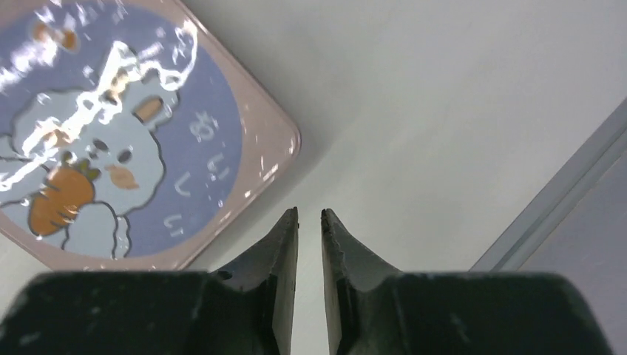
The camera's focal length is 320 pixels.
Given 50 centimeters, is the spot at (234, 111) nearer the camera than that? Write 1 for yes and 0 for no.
1

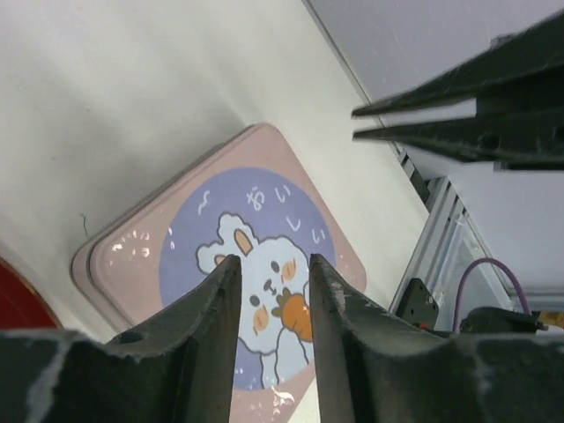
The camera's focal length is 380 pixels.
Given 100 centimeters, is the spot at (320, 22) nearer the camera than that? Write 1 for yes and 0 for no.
1

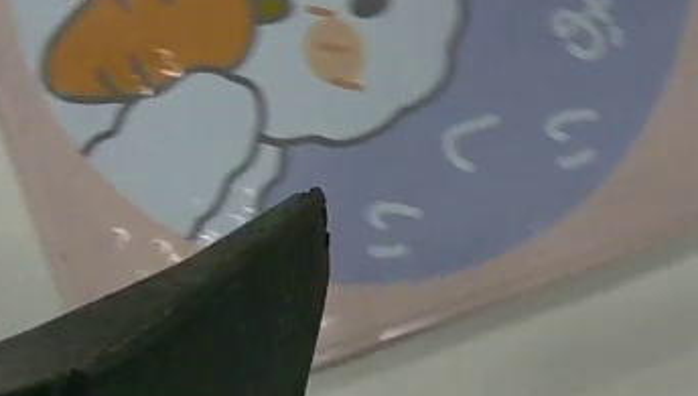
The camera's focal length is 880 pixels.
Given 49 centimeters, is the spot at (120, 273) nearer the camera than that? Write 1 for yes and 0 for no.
1

